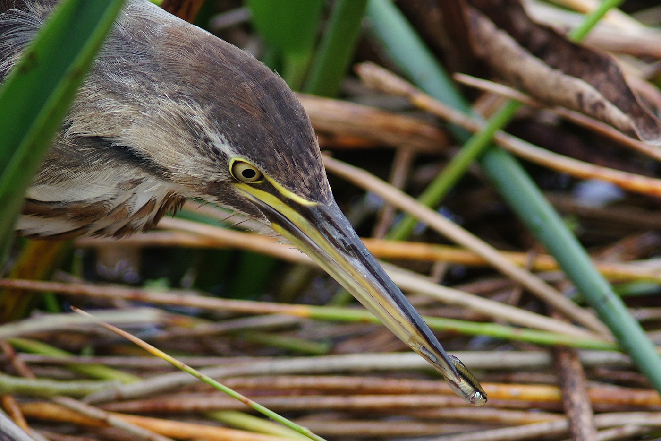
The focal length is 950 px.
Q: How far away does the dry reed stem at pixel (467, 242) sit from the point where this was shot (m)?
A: 0.219 metres.
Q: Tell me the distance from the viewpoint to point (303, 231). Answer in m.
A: 0.158 metres.
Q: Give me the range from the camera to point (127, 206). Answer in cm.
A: 16.8 centimetres.
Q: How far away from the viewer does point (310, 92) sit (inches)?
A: 9.1 inches.
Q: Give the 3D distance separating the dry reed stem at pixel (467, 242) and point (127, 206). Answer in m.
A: 0.085 metres.
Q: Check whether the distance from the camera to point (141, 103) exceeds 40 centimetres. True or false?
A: False.
